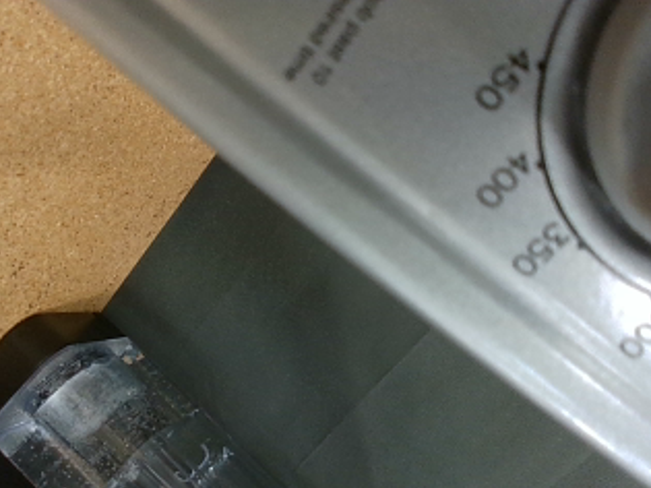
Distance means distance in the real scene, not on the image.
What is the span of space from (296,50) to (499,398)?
0.387 meters

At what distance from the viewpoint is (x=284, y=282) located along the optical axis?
1.501 ft

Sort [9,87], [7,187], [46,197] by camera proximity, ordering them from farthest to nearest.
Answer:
[46,197] → [7,187] → [9,87]

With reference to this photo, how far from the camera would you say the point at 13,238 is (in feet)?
1.064

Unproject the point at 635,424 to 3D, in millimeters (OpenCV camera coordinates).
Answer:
(34, 20, 69)

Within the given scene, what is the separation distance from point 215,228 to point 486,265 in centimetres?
41.4

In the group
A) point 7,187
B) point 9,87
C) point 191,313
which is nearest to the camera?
point 9,87

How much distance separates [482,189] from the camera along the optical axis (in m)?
0.064

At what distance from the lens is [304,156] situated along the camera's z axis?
0.067m

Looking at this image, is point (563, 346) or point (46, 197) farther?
point (46, 197)

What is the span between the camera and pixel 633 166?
0.058 m

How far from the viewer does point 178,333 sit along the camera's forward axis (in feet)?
1.636

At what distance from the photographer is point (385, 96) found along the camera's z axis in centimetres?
6.4

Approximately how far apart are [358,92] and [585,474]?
40.6 cm

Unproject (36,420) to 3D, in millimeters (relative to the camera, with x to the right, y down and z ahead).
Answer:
(-189, 115, 419)

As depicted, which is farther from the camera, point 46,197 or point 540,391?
point 46,197

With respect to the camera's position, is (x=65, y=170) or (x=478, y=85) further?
(x=65, y=170)

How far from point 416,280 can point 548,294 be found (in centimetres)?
1.4

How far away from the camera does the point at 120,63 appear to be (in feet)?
0.229

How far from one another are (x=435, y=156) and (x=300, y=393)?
426 millimetres

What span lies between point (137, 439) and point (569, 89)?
41.6cm

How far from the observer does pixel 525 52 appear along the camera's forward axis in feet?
0.197

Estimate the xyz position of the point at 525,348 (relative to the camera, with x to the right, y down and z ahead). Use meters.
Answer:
(0.022, 0.011, 0.069)
